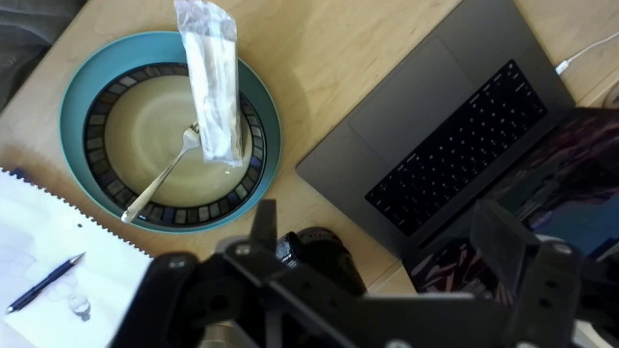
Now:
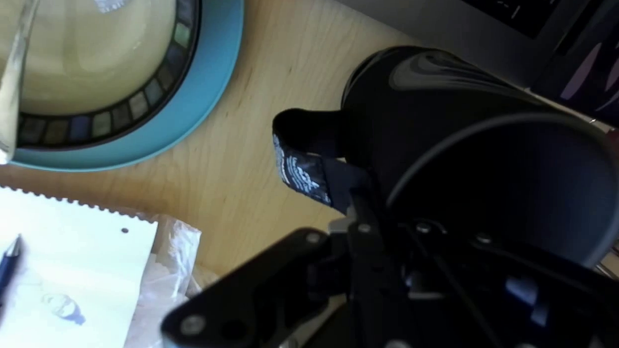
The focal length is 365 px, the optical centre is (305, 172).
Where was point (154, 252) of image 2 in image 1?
hidden
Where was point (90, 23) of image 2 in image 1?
[194, 163]
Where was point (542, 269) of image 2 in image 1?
on the gripper
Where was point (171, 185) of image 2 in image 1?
[185, 249]
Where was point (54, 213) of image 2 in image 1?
[115, 247]
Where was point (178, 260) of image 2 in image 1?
hidden
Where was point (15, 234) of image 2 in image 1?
[82, 251]
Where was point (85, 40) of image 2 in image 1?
[187, 169]
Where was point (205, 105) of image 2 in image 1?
[230, 217]
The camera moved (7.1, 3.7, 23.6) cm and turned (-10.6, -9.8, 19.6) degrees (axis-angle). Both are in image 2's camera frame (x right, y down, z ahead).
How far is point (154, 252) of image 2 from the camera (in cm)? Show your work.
In image 1: hidden, so can't triangulate
Depth by eye ≈ 33.6 cm
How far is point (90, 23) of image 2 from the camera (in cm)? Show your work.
In image 1: (194, 163)
Lens distortion: small
Without the rotation = (194, 163) rotated by (10.6, 9.8, -19.6) degrees = (249, 124)
Shift in x = 249 - 90 = 159 px
Pixels from centre = 249 - 305 = -56 px
Depth = (focal length · move right - pixels from centre · move ahead) / shift = (365 · 7.1 - (-56) · 23.6) / 159 = (2591.5 - (-1321.6)) / 159 = 3913.1 / 159 = 24.6 cm
